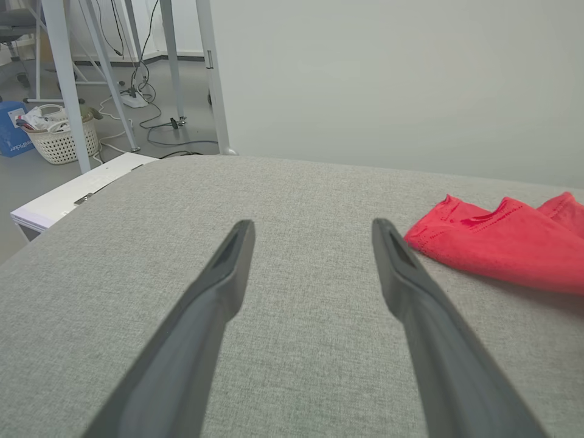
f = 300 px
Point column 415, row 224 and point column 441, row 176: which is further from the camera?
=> point column 441, row 176
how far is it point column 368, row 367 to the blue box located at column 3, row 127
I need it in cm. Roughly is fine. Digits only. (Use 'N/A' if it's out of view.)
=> 165
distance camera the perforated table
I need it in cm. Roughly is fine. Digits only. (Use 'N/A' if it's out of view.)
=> N/A
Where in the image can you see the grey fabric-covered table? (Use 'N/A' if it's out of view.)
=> column 301, row 182
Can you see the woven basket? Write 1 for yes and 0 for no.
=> 1
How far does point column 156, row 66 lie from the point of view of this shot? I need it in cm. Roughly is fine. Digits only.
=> 264
